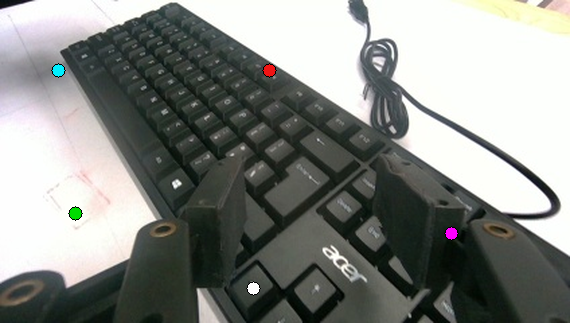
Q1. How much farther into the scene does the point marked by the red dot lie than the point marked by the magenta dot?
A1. ~6.0 inches

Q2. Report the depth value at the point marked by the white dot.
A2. ~5.0 inches

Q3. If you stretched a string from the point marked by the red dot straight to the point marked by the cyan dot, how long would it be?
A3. ~8.5 inches

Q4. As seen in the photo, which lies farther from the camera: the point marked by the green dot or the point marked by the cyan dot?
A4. The point marked by the cyan dot

